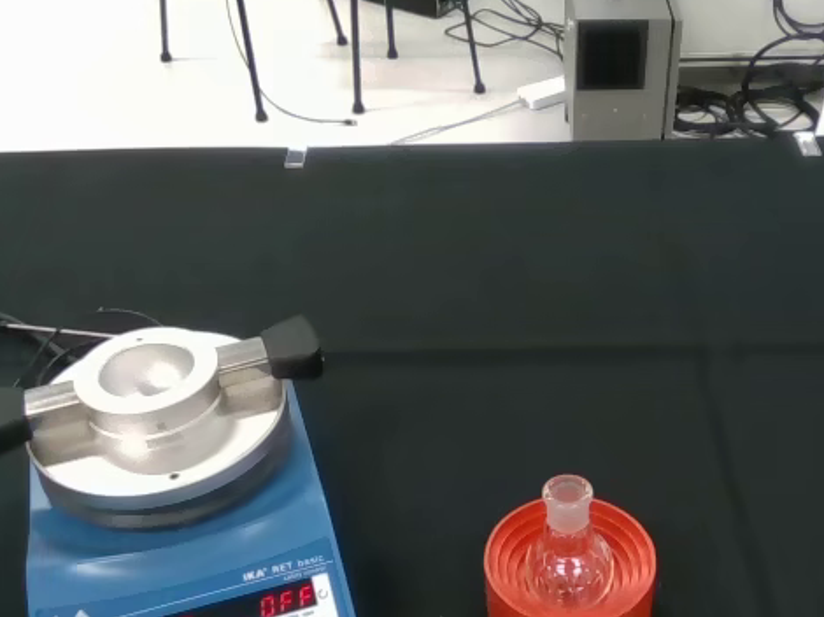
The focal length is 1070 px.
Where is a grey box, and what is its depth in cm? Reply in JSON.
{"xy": [621, 53], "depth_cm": 222.6}
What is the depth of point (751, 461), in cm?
71.5
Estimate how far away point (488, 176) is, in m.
1.006
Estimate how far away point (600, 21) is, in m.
2.188
